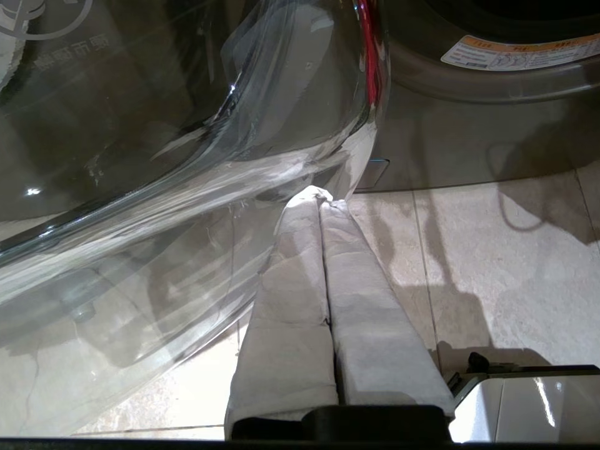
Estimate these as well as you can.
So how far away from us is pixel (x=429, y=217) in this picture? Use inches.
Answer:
The camera is 31.1 inches from pixel (x=429, y=217).
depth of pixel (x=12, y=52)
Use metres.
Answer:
That's 0.382 metres.
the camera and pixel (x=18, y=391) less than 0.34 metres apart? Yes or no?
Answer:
no
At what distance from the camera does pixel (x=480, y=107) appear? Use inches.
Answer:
21.0 inches.
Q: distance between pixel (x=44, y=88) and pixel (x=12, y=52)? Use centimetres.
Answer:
I get 5.6 centimetres.
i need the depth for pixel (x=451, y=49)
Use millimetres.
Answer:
Depth: 469 millimetres.
